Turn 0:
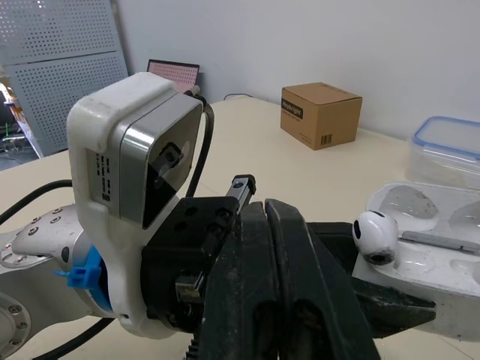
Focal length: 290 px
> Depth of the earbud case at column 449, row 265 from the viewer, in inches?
3.9 in
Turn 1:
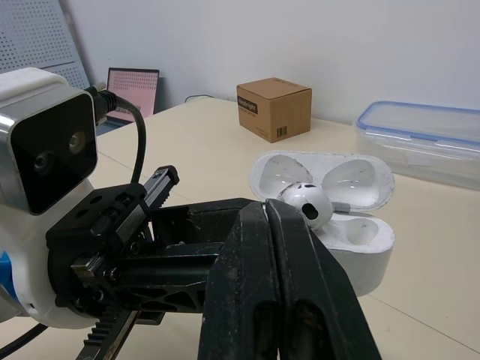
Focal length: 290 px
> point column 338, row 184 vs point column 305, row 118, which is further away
Point column 305, row 118
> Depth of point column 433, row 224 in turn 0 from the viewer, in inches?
4.4 in
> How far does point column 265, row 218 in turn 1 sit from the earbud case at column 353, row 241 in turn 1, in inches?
1.7 in
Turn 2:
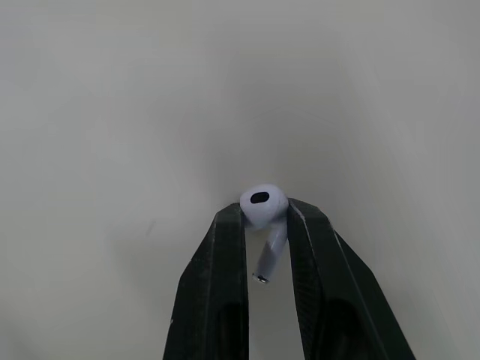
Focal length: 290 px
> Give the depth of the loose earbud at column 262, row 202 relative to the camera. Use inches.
3.6 in
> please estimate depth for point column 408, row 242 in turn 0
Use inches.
4.4 in
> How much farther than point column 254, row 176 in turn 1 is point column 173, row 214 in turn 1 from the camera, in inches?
1.2 in
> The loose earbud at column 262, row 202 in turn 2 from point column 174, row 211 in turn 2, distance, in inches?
1.3 in
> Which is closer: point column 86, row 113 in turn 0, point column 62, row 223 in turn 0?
Point column 86, row 113 in turn 0
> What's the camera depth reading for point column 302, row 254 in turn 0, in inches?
2.6 in
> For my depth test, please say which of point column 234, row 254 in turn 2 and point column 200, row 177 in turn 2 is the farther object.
Point column 200, row 177 in turn 2
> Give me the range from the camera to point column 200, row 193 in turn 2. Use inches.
4.1 in
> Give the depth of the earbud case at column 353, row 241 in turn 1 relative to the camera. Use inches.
4.0 in
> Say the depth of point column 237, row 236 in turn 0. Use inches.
2.8 in
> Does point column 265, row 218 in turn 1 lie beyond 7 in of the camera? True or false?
False
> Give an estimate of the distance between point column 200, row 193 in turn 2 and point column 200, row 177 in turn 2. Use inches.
0.2 in
